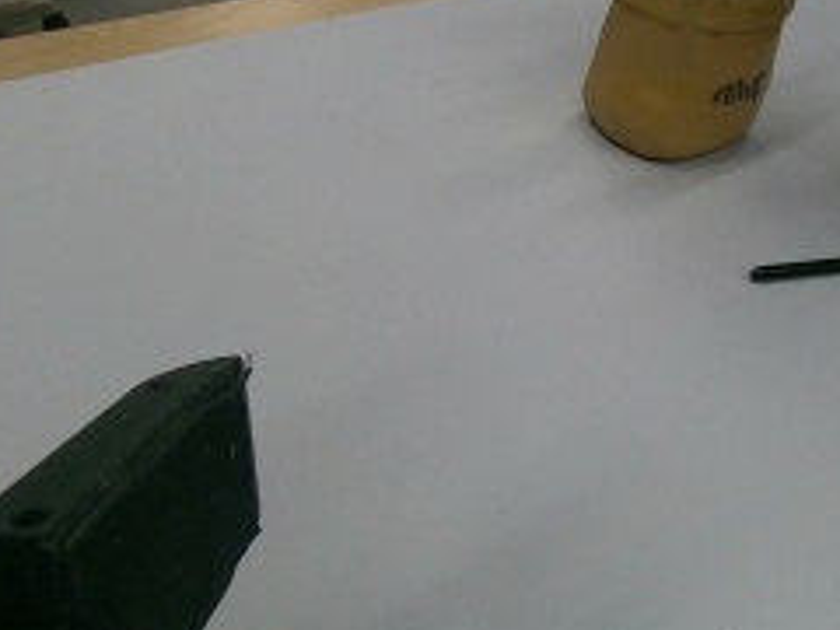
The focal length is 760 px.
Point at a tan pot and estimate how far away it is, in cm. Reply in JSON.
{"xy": [687, 47], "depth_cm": 30.6}
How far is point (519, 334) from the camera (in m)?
0.256
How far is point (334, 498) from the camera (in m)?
0.205
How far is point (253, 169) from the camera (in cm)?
31.1
